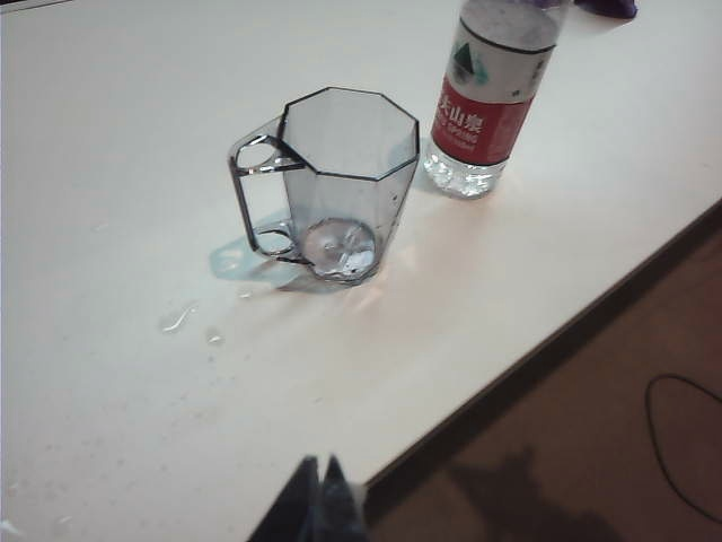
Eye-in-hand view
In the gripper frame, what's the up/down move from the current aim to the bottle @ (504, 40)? Looks like 5.2 cm up.
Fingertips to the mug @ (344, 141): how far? Looks like 26.0 cm.
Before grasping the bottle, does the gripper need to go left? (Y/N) N
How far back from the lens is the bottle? About 30.2 cm from the camera.
